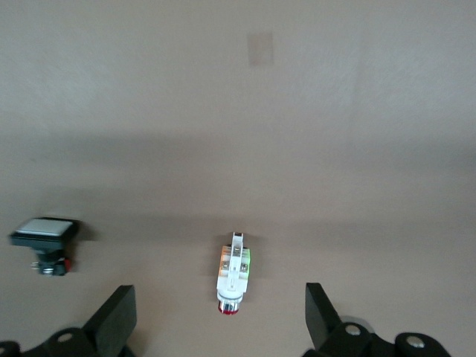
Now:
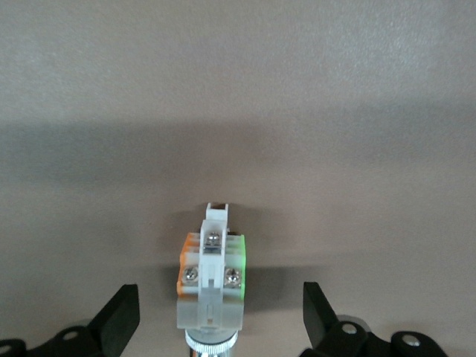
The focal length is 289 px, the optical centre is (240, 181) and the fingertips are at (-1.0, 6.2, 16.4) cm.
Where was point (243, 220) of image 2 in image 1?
[249, 242]
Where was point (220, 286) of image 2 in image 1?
[238, 271]
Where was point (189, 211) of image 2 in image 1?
[224, 235]
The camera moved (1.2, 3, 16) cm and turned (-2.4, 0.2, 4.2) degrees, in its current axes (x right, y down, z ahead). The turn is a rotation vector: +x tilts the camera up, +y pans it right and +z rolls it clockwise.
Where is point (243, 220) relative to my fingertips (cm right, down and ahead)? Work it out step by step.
In image 1: (249, 242)
Lens distortion: small
With the camera's turn undone = (249, 242) rotated by (2.4, -0.2, -4.2) degrees = (252, 229)
Parallax in x = 252 - 243 = 9 px, too small to triangulate
Depth ≈ 15.2 cm
Right of the camera = (x - centre x) × depth / focal length = (243 - 240) × 15.2 / 289 = 0.2 cm
Down from the camera = (y - centre y) × depth / focal length = (220 - 181) × 15.2 / 289 = 2.1 cm
From the fingertips = (right, down, depth) - fingertips = (0.2, 2.1, 15.2) - (-1.0, 6.2, 16.4) = (1.2, -4.1, -1.2) cm
Between the fingers? no
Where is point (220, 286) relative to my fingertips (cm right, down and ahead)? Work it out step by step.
In image 1: (238, 271)
Lens distortion: small
With the camera's turn undone = (238, 271) rotated by (2.4, -0.2, -4.2) degrees = (243, 258)
Parallax in y = 258 - 286 = -28 px
Pixels from centre = 258 - 181 = 77 px
Depth = (focal length × move down - pixels from centre × move ahead) / parallax = (289 × 3 - 77 × 16) / (-28) = (867 - 1232) / (-28) = -365 / (-28) = 13.0 cm
Right of the camera = (x - centre x) × depth / focal length = (220 - 240) × 13.0 / 289 = -0.9 cm
Down from the camera = (y - centre y) × depth / focal length = (286 - 181) × 13.0 / 289 = 4.7 cm
From the fingertips = (right, down, depth) - fingertips = (-0.9, 4.7, 13.0) - (-1.0, 6.2, 16.4) = (0.1, -1.5, -3.4) cm
Between the fingers? maybe
